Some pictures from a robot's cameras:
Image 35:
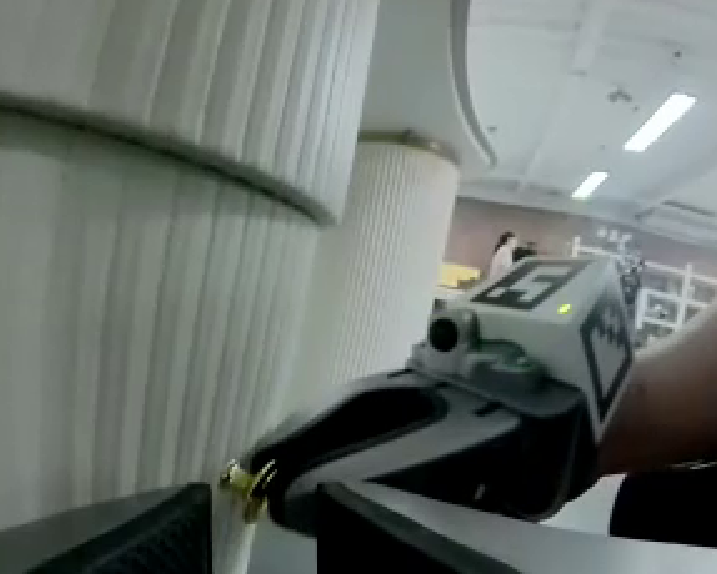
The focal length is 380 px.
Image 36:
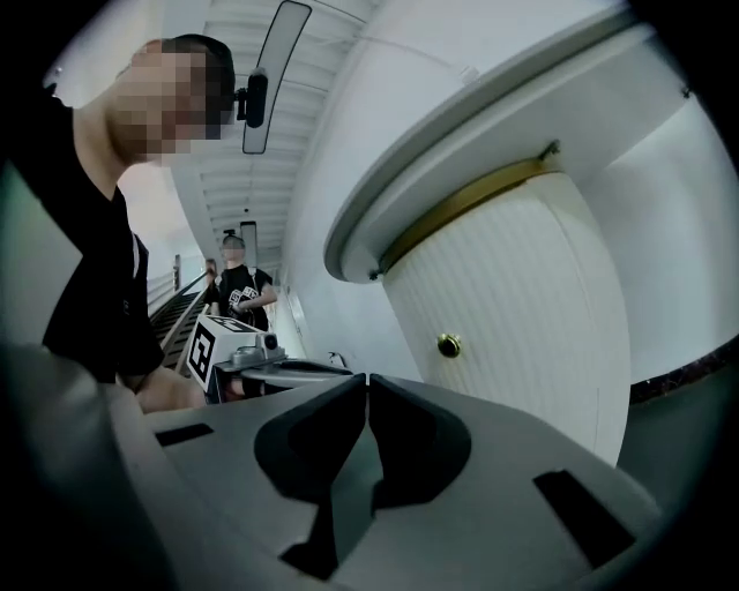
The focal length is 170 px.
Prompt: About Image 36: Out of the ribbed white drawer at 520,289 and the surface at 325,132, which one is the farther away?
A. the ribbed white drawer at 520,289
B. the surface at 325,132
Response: B

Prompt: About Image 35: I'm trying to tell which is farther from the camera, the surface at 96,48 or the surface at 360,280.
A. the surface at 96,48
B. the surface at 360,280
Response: B

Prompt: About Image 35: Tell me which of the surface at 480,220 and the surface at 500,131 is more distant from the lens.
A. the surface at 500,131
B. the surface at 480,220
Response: B

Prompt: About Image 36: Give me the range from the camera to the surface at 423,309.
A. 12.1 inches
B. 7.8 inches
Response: B

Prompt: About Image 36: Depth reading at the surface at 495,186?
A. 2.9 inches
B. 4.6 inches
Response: B

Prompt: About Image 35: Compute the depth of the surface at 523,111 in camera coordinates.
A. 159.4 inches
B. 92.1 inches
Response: A

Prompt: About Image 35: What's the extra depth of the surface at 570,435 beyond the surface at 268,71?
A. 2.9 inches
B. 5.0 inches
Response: A

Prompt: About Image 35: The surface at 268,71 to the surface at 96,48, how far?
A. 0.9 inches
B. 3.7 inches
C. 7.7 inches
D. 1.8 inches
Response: D

